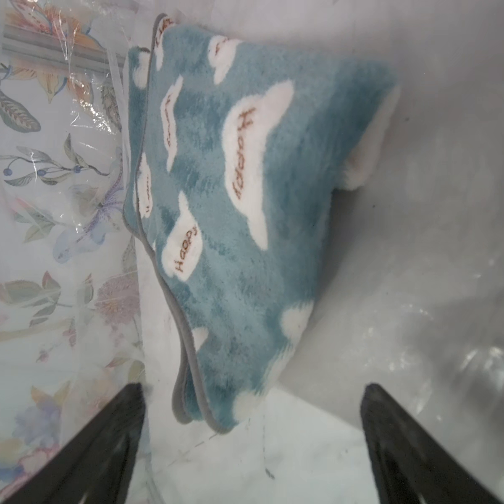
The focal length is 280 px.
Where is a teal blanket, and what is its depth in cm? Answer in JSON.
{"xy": [258, 124], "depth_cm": 12.5}
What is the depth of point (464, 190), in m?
0.09
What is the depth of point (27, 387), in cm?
46.7
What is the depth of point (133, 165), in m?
0.39
